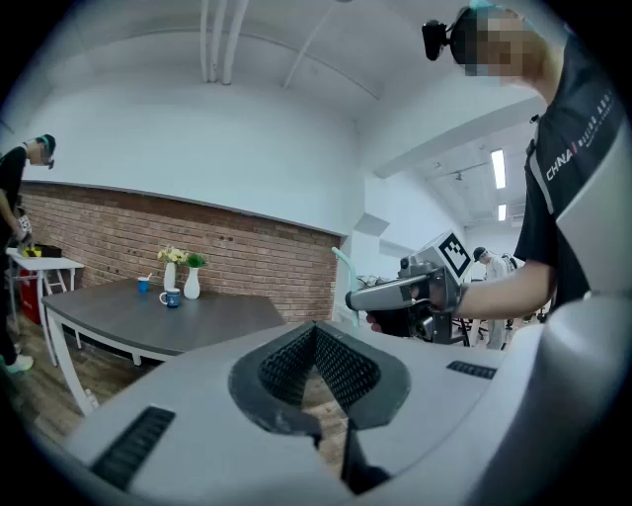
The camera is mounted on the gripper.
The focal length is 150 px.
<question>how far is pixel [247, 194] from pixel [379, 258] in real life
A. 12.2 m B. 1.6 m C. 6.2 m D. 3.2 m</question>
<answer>B. 1.6 m</answer>
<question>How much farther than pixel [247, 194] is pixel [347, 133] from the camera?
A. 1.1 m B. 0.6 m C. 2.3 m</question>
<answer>B. 0.6 m</answer>
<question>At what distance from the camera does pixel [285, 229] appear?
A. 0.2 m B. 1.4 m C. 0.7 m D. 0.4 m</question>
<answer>B. 1.4 m</answer>
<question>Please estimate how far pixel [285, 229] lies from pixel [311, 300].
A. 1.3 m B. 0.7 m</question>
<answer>B. 0.7 m</answer>
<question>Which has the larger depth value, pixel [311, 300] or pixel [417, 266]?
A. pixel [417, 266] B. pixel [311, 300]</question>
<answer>B. pixel [311, 300]</answer>
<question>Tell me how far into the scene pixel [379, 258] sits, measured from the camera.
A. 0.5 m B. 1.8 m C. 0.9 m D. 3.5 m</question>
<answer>B. 1.8 m</answer>
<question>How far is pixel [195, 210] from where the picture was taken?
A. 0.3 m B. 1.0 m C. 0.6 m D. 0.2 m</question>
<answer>B. 1.0 m</answer>
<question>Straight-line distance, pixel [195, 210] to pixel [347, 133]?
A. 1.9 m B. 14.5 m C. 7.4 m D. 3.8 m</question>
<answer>A. 1.9 m</answer>
